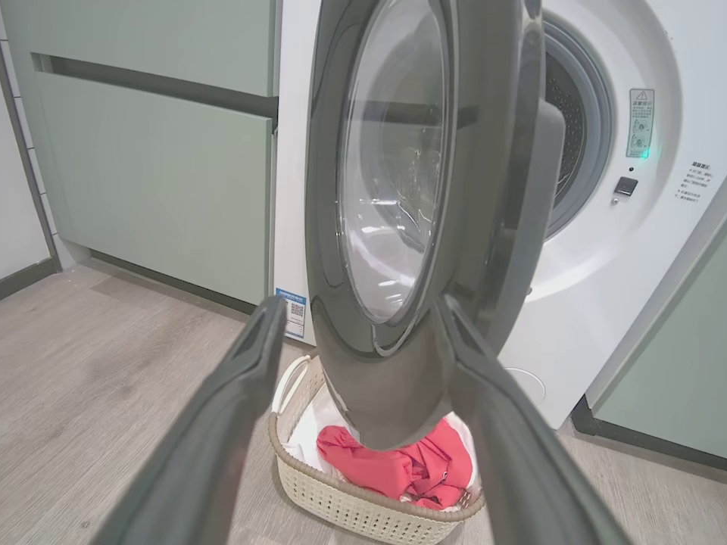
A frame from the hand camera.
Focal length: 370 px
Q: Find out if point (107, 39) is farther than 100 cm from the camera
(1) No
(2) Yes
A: 1
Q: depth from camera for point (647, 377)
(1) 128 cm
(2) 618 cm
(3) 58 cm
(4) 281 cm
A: 3
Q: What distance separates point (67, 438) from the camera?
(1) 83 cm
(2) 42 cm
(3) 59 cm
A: 3
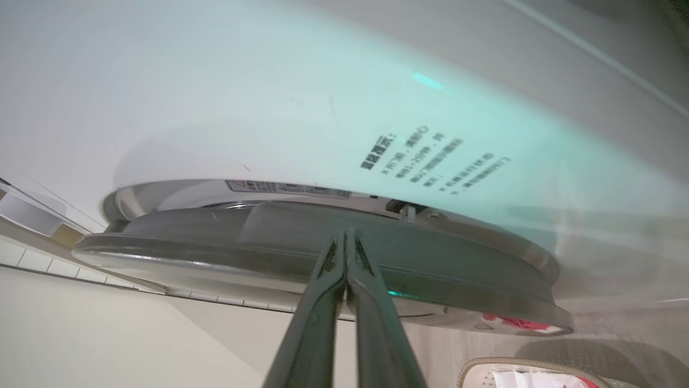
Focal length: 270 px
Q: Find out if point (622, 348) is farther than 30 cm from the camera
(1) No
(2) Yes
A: 2
